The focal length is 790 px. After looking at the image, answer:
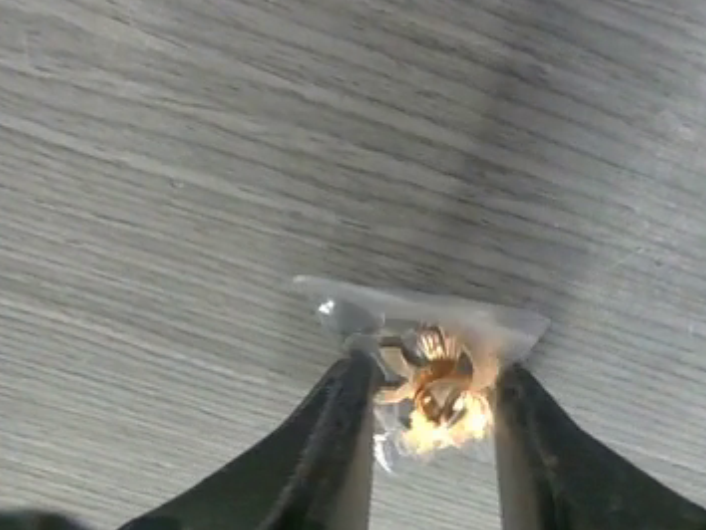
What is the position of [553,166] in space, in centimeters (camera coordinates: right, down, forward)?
(3.3, -1.6, 12.7)

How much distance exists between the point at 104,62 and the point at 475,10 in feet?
0.19

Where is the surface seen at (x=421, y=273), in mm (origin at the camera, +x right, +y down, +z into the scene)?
(13, 2, 140)

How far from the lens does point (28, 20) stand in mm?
128

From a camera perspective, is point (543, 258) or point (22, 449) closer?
point (543, 258)

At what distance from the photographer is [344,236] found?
0.454 ft

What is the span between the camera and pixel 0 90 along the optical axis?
0.441 feet

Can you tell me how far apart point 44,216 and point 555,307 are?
0.09 metres

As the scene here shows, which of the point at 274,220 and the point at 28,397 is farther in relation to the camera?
the point at 28,397

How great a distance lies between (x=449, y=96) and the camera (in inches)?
4.90

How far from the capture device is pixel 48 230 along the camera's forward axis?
14.6 cm

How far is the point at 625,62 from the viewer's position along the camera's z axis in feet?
0.39

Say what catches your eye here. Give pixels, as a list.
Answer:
- small clear wrapper (417, 307)

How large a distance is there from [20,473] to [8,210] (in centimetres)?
6.3

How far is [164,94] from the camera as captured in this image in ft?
0.43

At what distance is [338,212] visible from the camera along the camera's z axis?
0.447ft

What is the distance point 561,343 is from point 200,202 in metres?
0.07

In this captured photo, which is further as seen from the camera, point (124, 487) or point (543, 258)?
point (124, 487)
